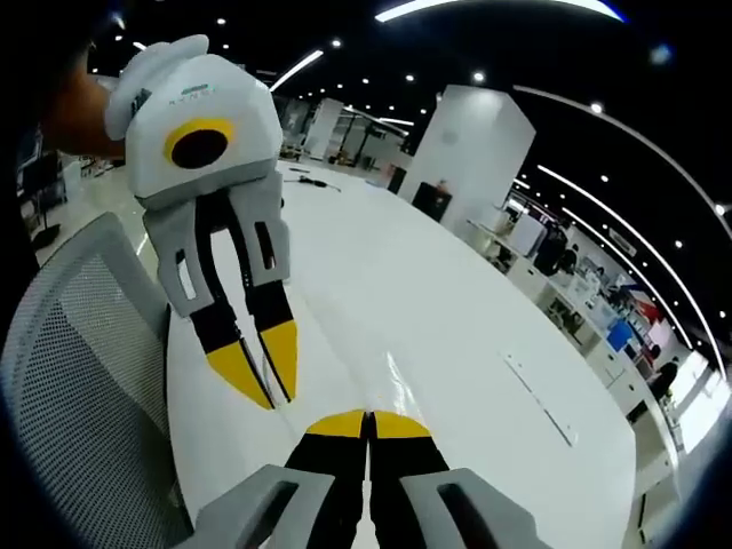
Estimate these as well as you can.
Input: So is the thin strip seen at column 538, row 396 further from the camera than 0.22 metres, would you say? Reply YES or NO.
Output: YES
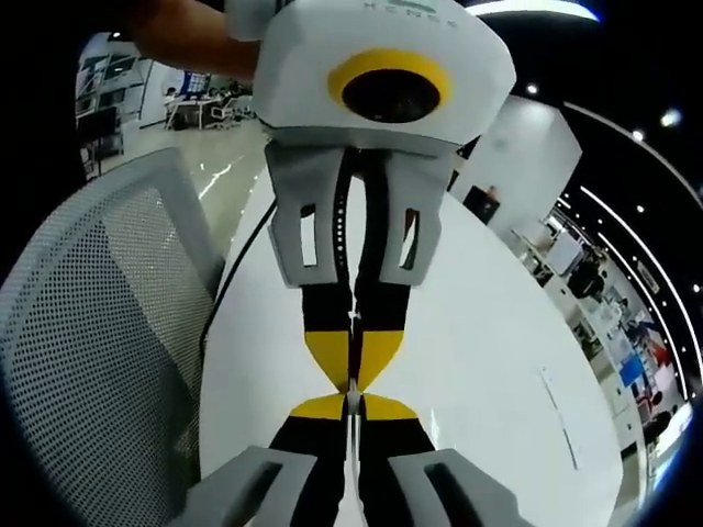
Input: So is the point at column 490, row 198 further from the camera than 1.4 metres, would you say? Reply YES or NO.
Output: YES
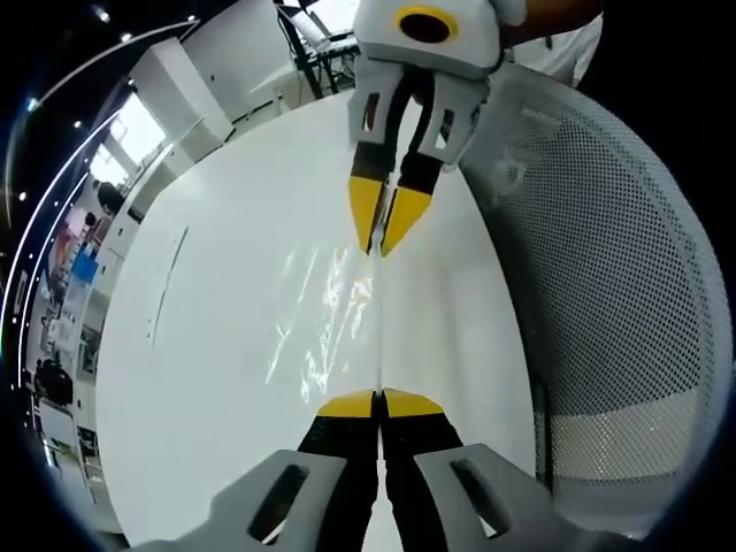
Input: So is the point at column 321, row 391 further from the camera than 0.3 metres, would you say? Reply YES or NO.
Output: NO
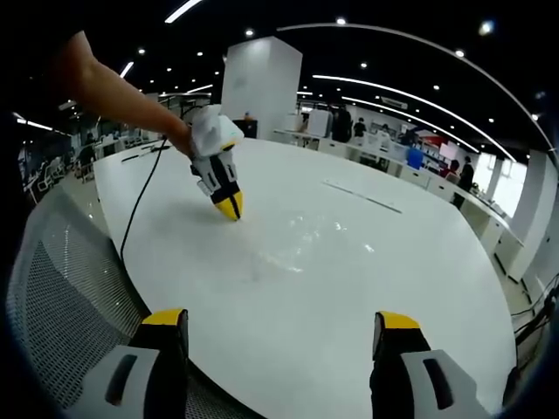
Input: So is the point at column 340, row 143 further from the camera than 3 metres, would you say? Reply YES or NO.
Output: NO
